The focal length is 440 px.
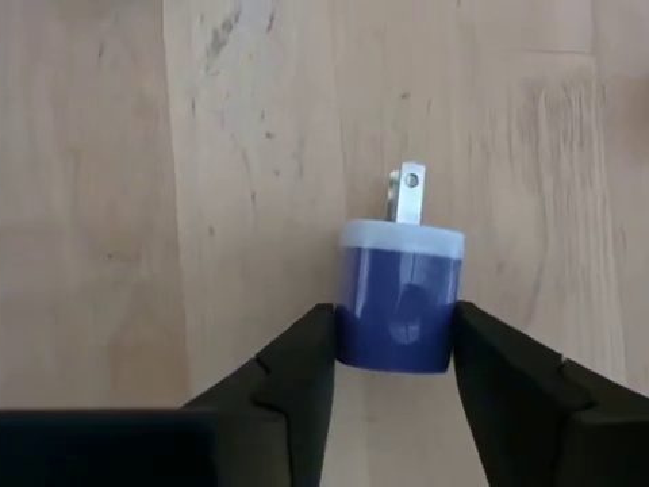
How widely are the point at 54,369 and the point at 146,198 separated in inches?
1.88

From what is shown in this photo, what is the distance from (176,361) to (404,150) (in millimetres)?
88

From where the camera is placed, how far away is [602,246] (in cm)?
14.5

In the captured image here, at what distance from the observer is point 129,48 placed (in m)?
0.118

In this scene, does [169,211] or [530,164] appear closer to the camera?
[169,211]

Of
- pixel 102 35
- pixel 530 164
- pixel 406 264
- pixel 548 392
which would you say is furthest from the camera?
pixel 530 164

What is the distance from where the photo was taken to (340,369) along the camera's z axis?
12.5 cm

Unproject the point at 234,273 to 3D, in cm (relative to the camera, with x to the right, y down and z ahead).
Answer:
(-2.4, 0.8, 12.0)

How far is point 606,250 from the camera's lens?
145 millimetres

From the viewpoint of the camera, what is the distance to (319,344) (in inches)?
3.24

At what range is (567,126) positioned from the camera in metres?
0.145

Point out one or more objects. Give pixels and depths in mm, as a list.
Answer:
- blue charger (402, 300): 95 mm

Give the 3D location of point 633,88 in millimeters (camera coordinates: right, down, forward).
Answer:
(111, -56, 151)

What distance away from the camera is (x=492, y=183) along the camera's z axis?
5.42 inches

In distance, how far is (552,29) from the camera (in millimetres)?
145

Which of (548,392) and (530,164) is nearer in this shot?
(548,392)

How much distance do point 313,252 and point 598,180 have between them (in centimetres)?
10.3

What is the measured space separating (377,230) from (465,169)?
0.181 feet
